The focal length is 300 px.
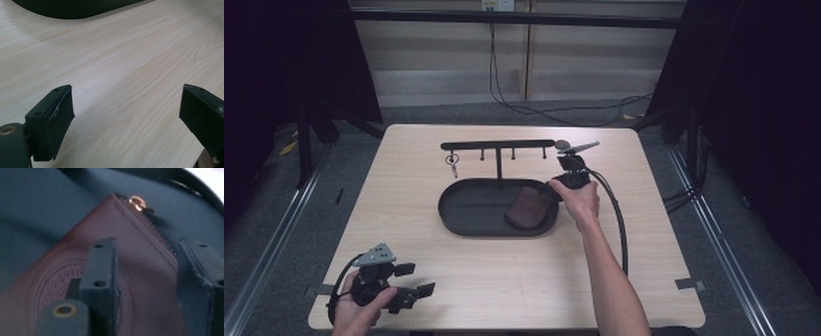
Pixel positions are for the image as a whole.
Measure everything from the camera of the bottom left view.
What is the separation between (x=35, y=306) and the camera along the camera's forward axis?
0.148 meters

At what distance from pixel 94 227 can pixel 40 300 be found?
1.74 inches

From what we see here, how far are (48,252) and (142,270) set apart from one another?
5.1 centimetres

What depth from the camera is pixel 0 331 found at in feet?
0.512

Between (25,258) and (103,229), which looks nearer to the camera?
(103,229)

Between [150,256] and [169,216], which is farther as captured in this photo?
[169,216]

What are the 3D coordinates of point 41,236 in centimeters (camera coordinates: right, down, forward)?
(-4.6, -1.0, 19.7)

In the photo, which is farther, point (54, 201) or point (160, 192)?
point (54, 201)

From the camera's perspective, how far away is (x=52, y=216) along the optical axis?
0.195 metres

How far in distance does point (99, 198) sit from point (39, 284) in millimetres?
63

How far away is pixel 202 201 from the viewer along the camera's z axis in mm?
148

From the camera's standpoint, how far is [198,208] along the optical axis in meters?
0.149

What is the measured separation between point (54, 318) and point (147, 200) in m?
0.110

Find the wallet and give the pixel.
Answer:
(43, 287)

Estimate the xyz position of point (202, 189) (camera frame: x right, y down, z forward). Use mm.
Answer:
(45, -31, 145)

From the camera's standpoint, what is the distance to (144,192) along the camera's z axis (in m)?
0.166

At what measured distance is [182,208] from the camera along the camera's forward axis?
0.153 meters

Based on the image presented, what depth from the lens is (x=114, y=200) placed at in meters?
0.137
